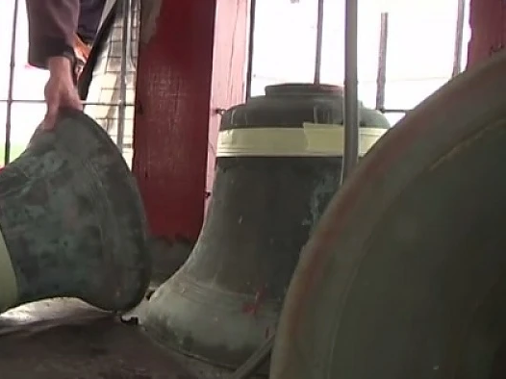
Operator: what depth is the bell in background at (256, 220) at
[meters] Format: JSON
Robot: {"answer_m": 1.891}
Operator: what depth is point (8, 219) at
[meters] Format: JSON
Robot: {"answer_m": 1.919}
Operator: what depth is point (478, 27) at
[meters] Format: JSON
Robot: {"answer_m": 2.196}
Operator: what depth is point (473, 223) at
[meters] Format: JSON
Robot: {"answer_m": 1.115}
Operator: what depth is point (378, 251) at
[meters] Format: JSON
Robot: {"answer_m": 1.088}
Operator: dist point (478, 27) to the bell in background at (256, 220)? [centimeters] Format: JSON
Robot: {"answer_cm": 63.4}
